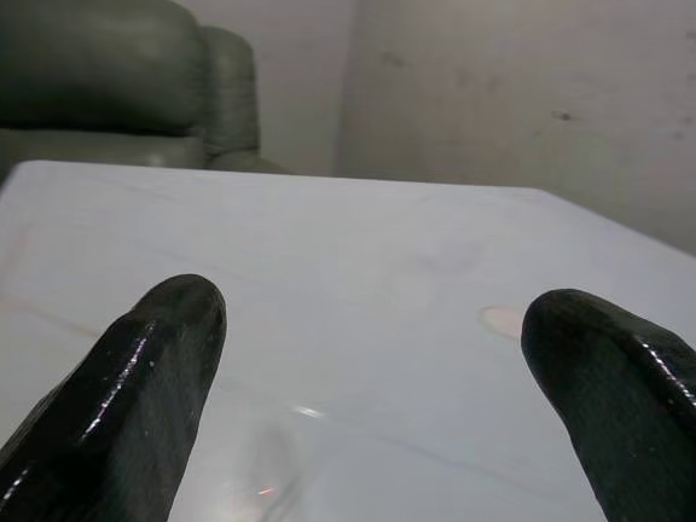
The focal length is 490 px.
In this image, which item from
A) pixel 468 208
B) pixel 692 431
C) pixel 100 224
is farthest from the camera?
pixel 468 208

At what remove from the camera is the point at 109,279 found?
0.351m

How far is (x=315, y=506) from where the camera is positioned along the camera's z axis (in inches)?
8.17

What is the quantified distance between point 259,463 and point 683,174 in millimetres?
861

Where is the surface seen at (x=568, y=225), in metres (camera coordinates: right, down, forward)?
(0.336, -0.055, 0.753)

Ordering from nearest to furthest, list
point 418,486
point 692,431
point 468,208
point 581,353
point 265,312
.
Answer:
point 692,431, point 581,353, point 418,486, point 265,312, point 468,208

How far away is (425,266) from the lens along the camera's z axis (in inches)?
18.17

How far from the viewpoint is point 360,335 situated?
13.15 inches

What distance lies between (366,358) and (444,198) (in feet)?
1.688

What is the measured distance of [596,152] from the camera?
34.40 inches

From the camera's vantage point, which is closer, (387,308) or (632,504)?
(632,504)

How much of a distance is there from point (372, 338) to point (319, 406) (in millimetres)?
81

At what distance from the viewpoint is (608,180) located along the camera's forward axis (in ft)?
2.830

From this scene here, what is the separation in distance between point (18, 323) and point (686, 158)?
3.053ft

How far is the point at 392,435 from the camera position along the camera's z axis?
25.2cm

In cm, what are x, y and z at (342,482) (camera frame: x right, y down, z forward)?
(-0.2, 10.0, 22.1)

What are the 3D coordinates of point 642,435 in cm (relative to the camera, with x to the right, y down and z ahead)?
(4.1, 2.4, 6.9)

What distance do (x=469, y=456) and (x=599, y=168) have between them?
2.548 feet

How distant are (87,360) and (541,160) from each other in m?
1.001

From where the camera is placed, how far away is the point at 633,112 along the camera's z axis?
2.740ft

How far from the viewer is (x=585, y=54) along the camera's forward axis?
87.8cm

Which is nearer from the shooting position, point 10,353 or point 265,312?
point 10,353

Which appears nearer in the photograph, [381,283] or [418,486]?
[418,486]
